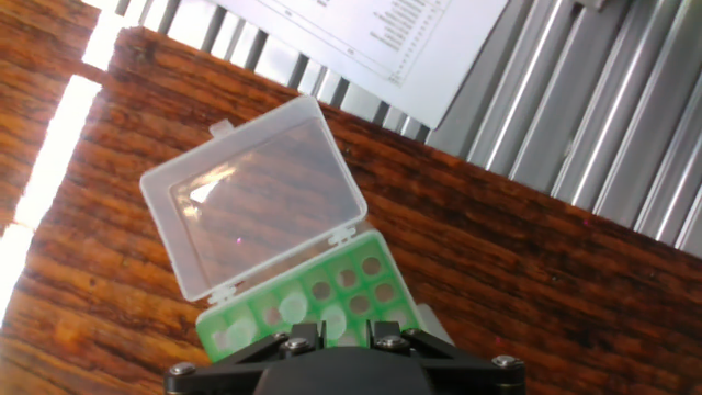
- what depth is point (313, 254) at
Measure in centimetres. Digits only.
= 31.8
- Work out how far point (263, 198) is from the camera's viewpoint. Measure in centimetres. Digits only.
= 42.0
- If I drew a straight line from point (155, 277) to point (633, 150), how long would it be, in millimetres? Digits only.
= 427
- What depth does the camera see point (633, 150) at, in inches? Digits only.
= 16.9
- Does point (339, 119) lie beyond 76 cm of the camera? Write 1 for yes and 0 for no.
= 0
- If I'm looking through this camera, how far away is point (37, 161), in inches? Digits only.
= 16.9
